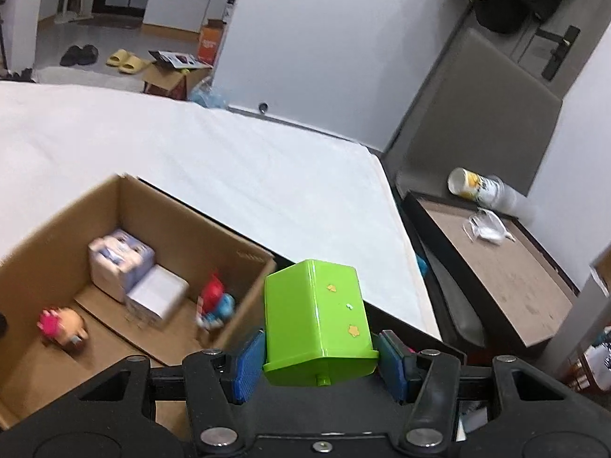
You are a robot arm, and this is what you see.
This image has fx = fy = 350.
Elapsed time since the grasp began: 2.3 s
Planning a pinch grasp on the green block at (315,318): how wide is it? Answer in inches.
Something like 1.7 inches.
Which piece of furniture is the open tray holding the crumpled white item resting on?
The tray is resting on a grey chair.
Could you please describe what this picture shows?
The picture shows a black gripper with blue fingertips holding a green object near a white-covered table, with an open box containing small figures on the left, a grey chair bearing a tray on the right, and footwear on the floor in the background.
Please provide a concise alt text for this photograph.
A robotic gripper holds a green object with star markings beside an open cardboard box of small toys on a white-covered table.
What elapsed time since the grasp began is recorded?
2.3 seconds
